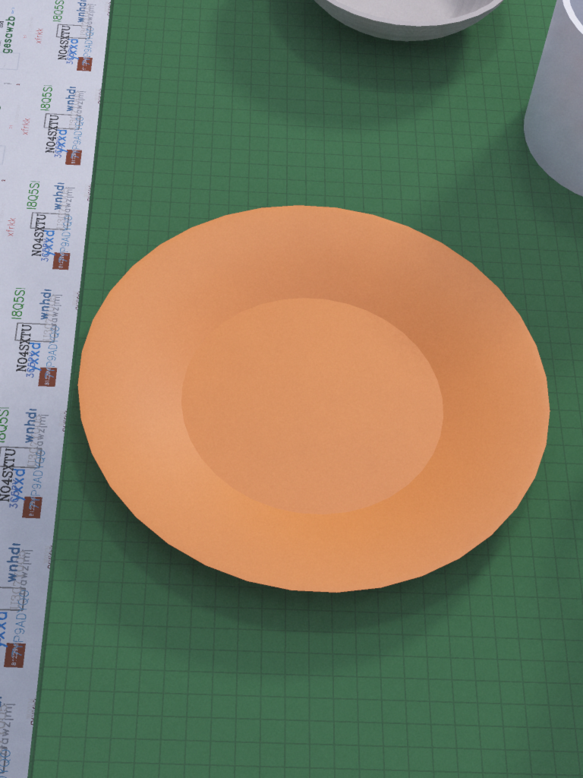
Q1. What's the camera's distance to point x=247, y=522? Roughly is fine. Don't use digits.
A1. Fifty-six centimetres.

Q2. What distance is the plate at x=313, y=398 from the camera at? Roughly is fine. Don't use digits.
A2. Sixty centimetres.

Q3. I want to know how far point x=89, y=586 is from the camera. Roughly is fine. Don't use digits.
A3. Fifty-five centimetres.

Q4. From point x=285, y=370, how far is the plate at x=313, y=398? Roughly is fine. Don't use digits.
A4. Two centimetres.

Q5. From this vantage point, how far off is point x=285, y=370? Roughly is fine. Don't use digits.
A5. Sixty-one centimetres.

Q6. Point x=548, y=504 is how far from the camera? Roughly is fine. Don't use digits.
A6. Fifty-eight centimetres.

